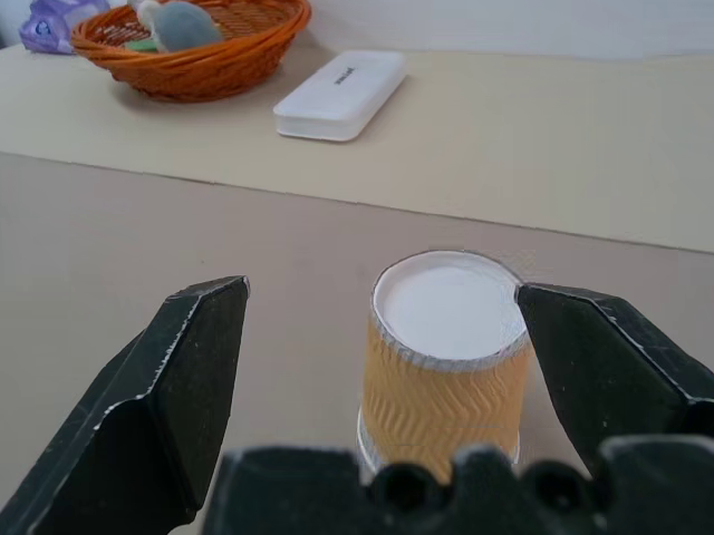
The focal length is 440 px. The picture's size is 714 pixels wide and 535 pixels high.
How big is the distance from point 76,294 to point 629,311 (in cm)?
30.2

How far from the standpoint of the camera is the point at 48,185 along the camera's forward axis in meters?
0.391

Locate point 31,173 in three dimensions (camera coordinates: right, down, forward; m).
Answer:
(-0.300, -0.086, 0.410)

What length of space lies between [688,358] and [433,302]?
86 millimetres

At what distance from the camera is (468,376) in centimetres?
12.9

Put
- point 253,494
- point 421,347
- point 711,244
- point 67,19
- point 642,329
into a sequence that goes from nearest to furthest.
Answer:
point 253,494 → point 642,329 → point 421,347 → point 711,244 → point 67,19

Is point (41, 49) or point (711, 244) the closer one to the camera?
point (711, 244)

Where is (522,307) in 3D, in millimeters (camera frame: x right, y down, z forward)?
(40, 10, 101)

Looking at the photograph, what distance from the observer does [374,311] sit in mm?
143

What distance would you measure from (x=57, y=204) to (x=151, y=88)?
210mm

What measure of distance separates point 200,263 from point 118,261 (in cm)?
5.9

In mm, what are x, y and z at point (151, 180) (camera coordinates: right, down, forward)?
(-176, -75, 388)

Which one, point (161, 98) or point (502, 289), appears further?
point (161, 98)

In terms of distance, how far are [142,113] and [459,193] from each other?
0.384 m

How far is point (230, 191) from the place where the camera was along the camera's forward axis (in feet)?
1.201

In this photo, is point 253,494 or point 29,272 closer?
point 253,494

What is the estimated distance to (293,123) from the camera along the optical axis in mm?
426

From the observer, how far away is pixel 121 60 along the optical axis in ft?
1.540

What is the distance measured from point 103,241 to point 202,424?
11.81 inches

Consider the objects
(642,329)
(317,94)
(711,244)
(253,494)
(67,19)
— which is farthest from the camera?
(67,19)

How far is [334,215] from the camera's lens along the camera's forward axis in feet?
1.087

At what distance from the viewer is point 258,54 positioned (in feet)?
1.601

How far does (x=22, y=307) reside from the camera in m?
0.271
